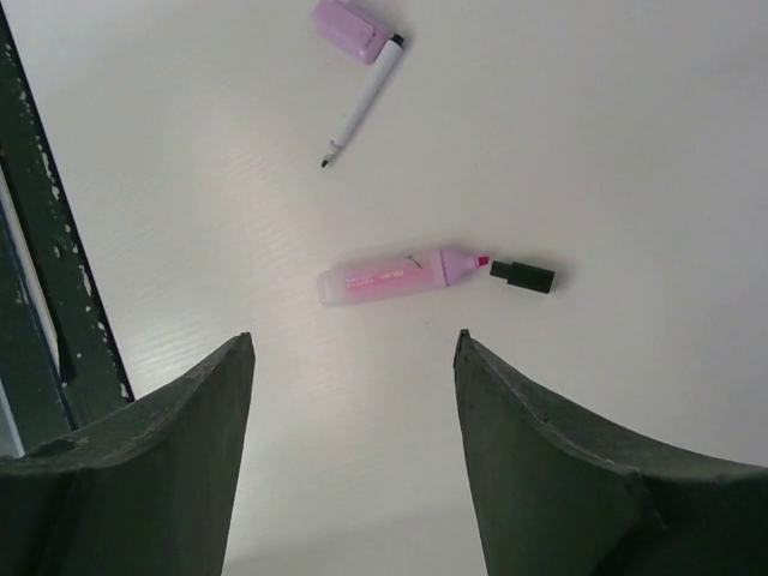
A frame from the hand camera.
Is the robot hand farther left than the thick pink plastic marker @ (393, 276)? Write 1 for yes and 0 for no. 1
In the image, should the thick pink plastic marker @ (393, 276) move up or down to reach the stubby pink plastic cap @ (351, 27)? up
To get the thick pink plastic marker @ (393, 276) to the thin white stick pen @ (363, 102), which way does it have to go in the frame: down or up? up
